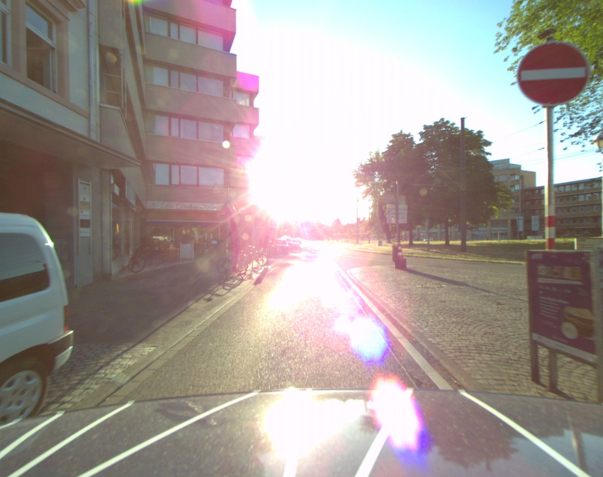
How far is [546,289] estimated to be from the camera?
8.39 feet

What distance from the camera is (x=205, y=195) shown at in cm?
2492

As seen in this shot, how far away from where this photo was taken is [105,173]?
985 centimetres

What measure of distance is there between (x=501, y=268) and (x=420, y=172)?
18.5 metres

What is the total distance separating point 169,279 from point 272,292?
457 centimetres

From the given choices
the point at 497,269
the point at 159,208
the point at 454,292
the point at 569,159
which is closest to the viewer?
the point at 569,159

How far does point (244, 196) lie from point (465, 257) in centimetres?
2534

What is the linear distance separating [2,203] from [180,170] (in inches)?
652

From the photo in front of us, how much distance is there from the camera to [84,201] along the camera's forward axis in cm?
889

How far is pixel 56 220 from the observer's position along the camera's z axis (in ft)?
27.6

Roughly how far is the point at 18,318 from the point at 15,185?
8867 mm

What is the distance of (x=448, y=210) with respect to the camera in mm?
30918

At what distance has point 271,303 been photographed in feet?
25.1

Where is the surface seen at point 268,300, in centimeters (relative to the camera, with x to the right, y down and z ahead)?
(-86, 167, 804)

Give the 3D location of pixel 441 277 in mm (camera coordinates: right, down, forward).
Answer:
(5199, 1449, 10776)

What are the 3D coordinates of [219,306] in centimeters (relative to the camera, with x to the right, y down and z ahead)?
(-203, 171, 756)

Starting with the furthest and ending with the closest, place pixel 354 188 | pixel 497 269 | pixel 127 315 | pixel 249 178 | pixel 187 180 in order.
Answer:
1. pixel 354 188
2. pixel 249 178
3. pixel 187 180
4. pixel 497 269
5. pixel 127 315

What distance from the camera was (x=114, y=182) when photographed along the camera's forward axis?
36.4ft

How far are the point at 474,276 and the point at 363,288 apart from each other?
497 centimetres

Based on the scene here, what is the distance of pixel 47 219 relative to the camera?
842 cm

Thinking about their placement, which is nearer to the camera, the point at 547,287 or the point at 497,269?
the point at 547,287

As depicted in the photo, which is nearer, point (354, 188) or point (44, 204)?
point (44, 204)

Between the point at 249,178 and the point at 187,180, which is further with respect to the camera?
the point at 249,178
